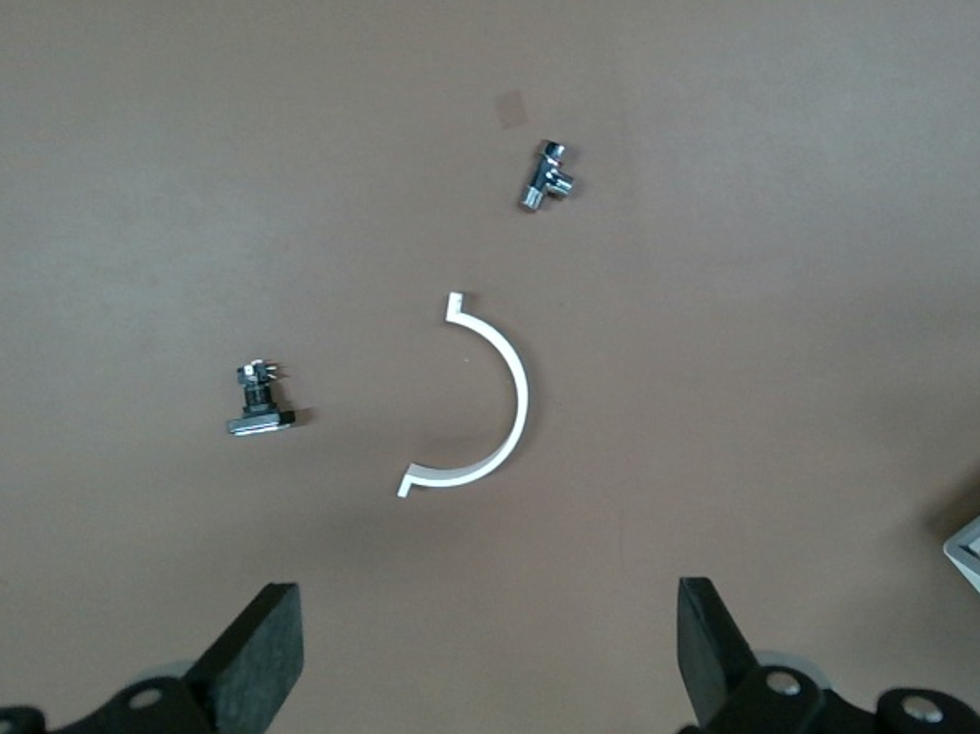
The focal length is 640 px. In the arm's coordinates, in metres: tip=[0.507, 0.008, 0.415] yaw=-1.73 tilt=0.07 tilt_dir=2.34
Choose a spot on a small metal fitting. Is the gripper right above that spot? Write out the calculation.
Small metal fitting: at (548, 180)
Spot straight below the gripper: (542, 353)
Offset right in the image ~ 0.008 m
Offset up in the image ~ 0.152 m
Image right, in the arm's axes = (cos(yaw), sin(yaw)) = (cos(-1.73), sin(-1.73)) = (-0.159, -0.987)
Image up, in the arm's axes = (-sin(yaw), cos(yaw)) = (0.987, -0.159)
Move = offset right * image right + offset up * image up = 0.008 * (-0.159, -0.987) + 0.152 * (0.987, -0.159) = (0.149, -0.032) m
Goal = tip + move = (0.507, 0.008) + (0.149, -0.032) = (0.656, -0.024) m
Distance to move = sqrt(0.149**2 + (-0.032)**2) = 0.152 m
Lined up (within 0.02 m)? 0.152 >= 0.02, so no
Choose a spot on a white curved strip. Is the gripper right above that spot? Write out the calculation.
White curved strip: at (419, 477)
Spot straight below the gripper: (542, 353)
Offset right in the image ~ -0.115 m
Offset up in the image ~ -0.112 m
Image right, in the arm's axes = (cos(yaw), sin(yaw)) = (cos(-1.73), sin(-1.73)) = (-0.159, -0.987)
Image up, in the arm's axes = (-sin(yaw), cos(yaw)) = (0.987, -0.159)
Move = offset right * image right + offset up * image up = -0.115 * (-0.159, -0.987) + (-0.112) * (0.987, -0.159) = (-0.092, 0.131) m
Goal = tip + move = (0.507, 0.008) + (-0.092, 0.131) = (0.415, 0.139) m
Distance to move = sqrt((-0.092)**2 + 0.131**2) = 0.160 m
Lined up (within 0.02 m)? 0.160 >= 0.02, so no
